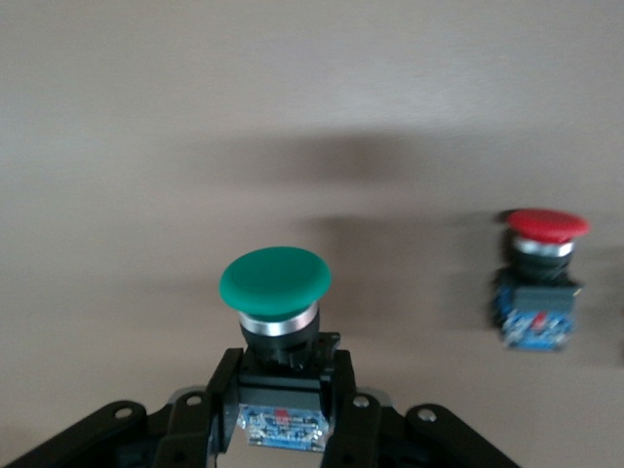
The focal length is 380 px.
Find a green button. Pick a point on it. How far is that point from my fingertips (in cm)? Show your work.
Where the fingertips would meet: at (289, 373), depth: about 16.4 cm
Green button: at (271, 283), depth: about 12.6 cm
Ahead = object depth - fingertip depth = 12.6 - 16.4 = -3.8 cm
Right of the fingertips: about -0.4 cm
Down from the fingertips: about -4.4 cm
Straight-line distance = sqrt(ahead^2 + right^2 + down^2) = sqrt((-3.8)^2 + (-0.4)^2 + (-4.4)^2) = 5.8 cm
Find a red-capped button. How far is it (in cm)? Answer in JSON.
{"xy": [547, 226], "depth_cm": 19.5}
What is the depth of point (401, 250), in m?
0.240
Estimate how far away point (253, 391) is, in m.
0.139
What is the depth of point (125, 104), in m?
0.241
